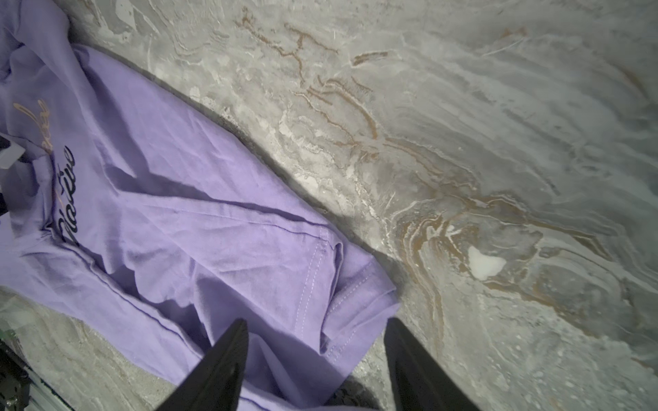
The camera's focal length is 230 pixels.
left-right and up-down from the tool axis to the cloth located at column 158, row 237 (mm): left by 160, down by 44
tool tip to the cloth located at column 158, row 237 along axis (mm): 126
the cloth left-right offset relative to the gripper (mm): left by 160
